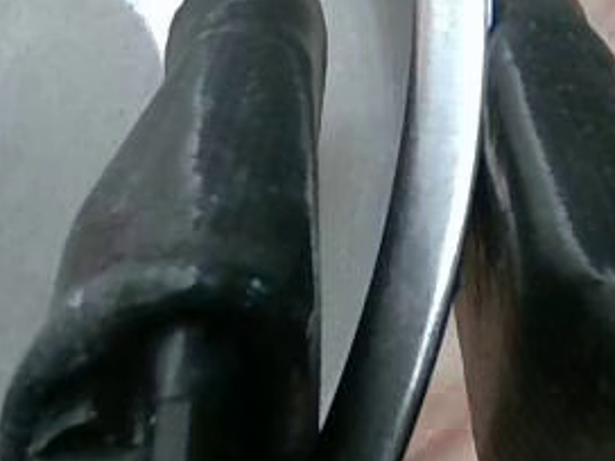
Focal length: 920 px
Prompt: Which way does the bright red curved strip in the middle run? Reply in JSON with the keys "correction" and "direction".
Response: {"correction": "The curved strip is shiny silver-grey, not bright red.", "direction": "from the top, curving down and to the left"}

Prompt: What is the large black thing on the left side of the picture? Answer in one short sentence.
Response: It looks like one of the gripper's fingers.

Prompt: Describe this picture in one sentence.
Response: It is a blurry close-up of dark gripper fingers on the left and right, with a shiny, curved metallic-looking edge between them and a grey surface behind.

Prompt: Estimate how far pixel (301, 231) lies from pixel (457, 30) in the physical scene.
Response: 0.021 metres

